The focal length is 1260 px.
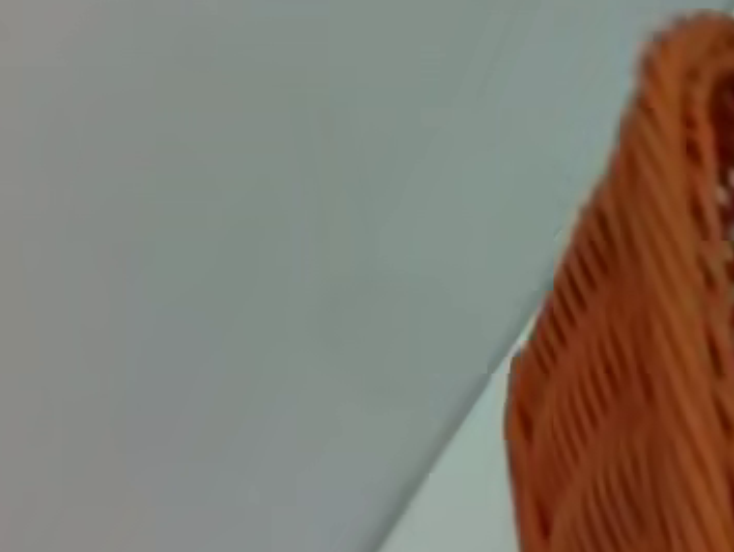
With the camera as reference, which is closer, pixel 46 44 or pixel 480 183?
pixel 46 44

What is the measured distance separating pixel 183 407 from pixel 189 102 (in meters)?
0.117

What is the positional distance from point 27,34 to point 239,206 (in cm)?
10.1

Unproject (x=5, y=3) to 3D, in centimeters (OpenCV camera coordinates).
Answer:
(-10.8, -8.2, 38.1)

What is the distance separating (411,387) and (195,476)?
0.348 feet

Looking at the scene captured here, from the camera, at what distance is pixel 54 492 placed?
1.486 feet

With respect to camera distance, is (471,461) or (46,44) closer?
(46,44)

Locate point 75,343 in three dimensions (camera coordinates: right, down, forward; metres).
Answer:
(-0.099, 0.023, 0.436)

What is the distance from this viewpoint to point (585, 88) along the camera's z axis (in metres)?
0.552

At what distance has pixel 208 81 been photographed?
42.9 centimetres

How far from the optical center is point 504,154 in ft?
1.756

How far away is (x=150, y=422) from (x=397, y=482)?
0.454 ft

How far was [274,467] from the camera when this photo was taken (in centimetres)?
51.5

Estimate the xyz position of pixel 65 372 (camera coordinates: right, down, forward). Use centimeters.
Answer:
(-10.3, 3.3, 43.8)

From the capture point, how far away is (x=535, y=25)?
0.524m

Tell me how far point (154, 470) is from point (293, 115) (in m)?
0.141

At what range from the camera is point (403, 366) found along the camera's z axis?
0.541 m

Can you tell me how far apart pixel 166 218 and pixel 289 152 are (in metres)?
0.053

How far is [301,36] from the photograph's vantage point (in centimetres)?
44.6

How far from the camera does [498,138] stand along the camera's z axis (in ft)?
1.737
